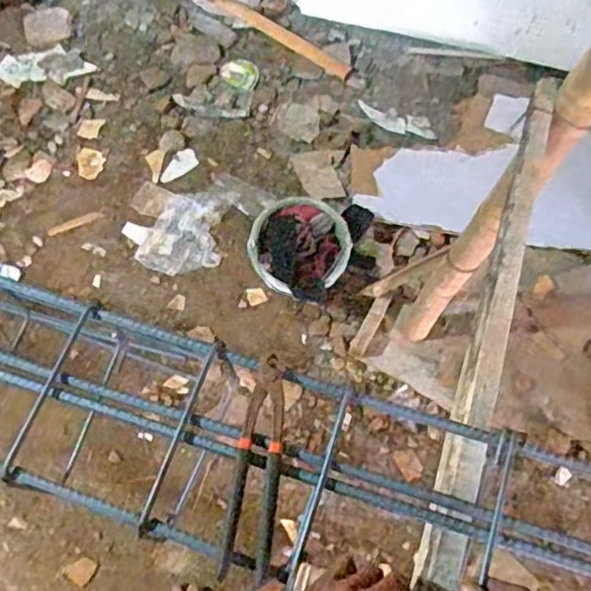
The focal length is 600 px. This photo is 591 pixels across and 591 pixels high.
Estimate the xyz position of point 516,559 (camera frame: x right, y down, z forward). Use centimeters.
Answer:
(44.7, 53.3, 121.9)

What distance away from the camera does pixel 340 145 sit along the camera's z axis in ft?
5.827

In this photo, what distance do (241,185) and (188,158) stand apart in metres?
0.184

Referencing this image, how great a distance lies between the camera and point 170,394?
1.428m

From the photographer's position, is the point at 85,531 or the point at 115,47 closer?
the point at 85,531

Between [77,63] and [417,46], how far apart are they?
106.9cm

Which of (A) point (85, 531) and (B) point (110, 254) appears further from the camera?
(B) point (110, 254)

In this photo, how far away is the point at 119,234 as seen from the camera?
63.93 inches

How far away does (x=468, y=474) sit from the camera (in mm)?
599

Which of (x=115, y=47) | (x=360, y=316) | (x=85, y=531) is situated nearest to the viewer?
(x=85, y=531)

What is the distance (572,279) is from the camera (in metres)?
1.591

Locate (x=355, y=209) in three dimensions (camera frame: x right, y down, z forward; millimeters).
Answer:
(160, -229, 1614)

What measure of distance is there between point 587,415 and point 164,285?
1.077 metres

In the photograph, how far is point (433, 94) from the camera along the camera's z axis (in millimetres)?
1848

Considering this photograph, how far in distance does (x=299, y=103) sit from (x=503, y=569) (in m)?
1.358

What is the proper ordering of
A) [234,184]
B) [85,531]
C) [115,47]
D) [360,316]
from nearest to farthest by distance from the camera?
[85,531]
[360,316]
[234,184]
[115,47]

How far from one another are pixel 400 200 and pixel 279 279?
436 millimetres

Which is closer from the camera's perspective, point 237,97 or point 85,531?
point 85,531

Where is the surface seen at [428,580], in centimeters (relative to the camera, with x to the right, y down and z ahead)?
(12.4, 26.7, 56.5)

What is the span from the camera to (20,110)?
5.855ft

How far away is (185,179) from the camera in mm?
1704

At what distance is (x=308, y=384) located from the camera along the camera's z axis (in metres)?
1.471

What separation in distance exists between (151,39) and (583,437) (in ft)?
5.492
